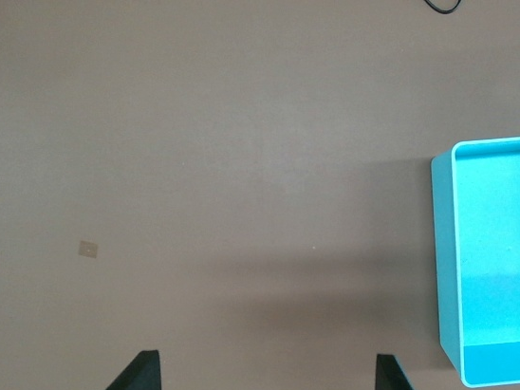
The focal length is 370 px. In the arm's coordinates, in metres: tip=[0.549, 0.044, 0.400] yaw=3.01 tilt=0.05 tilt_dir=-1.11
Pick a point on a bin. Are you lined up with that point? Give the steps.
Bin: pixel (446, 255)
Spot straight below the gripper: (293, 248)
Error right in the image ≈ 0.215 m
Error up in the image ≈ -0.006 m
Image right, in the arm's axes = (cos(yaw), sin(yaw)) = (cos(3.01), sin(3.01)) = (-0.991, 0.131)
Image up, in the arm's axes = (-sin(yaw), cos(yaw)) = (-0.131, -0.991)
Move = error right · image right + error up · image up = 0.215 · (-0.991, 0.131) + (-0.006) · (-0.131, -0.991) = (-0.212, 0.034) m
New position = tip + move = (0.549, 0.044) + (-0.212, 0.034) = (0.337, 0.078) m
Length of the move = √((-0.212)² + 0.034²) = 0.215 m
Lined up (within 0.02 m)? 0.215 ≥ 0.02, so no
